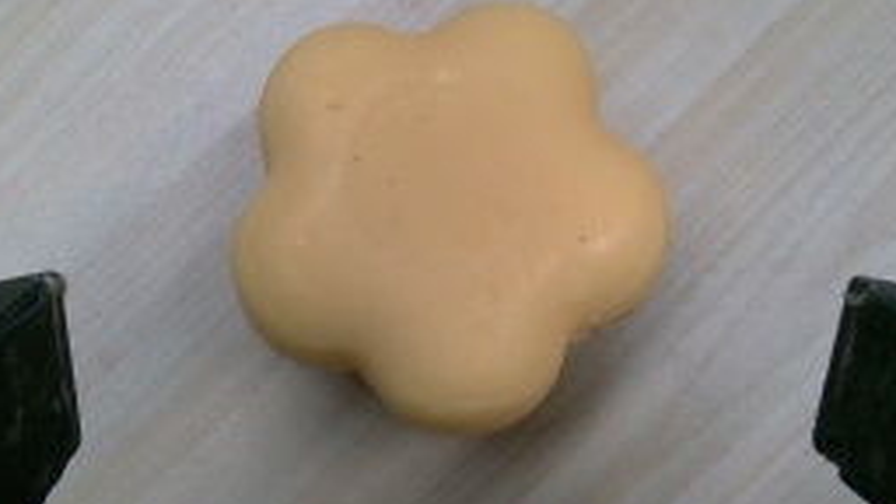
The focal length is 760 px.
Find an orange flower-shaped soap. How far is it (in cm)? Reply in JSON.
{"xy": [453, 215], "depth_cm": 10.3}
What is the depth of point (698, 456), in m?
0.13
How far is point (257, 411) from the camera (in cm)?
13.4
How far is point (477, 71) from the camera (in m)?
0.11
